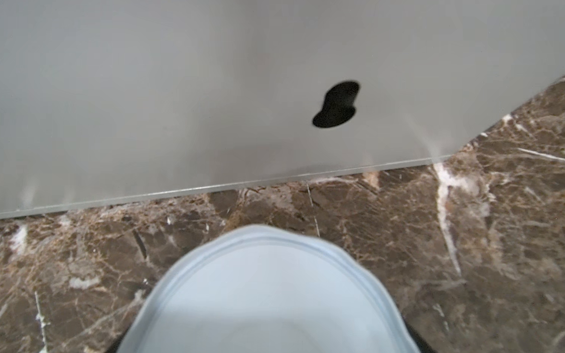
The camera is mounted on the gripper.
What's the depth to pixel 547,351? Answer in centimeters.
12.1 cm
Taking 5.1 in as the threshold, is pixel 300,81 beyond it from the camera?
no
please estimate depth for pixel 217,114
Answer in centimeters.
7.5 cm
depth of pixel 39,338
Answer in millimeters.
119 mm
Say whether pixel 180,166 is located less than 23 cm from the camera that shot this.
yes
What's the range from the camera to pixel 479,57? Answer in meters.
0.069 m
